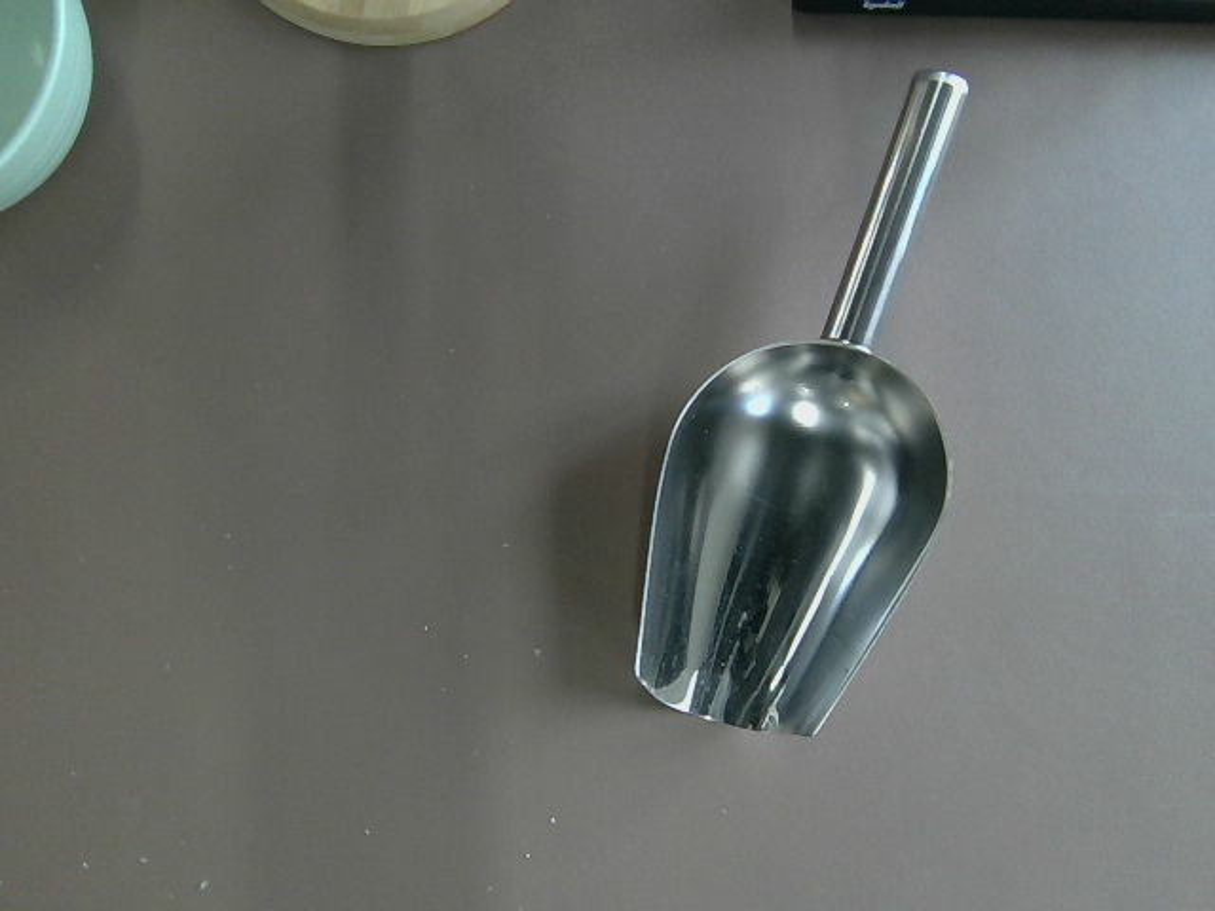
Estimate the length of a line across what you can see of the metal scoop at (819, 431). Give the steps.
Physical span ≈ 23.8 cm
Edge pixels: (723, 722), (940, 72)
Span in the image = √((940 - 723)² + (722 - 72)²) = 685 px
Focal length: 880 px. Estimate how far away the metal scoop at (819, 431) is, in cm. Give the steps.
Depth = focal length × physical span / span in the image = 880 × 23.8 / 685 = 30.6 cm
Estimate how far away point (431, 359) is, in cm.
34.2
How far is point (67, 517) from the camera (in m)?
0.336
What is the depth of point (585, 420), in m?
0.342
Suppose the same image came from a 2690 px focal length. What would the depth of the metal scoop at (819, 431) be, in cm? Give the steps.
Depth = focal length × physical span / span in the image = 2690 × 23.8 / 685 = 93.5 cm
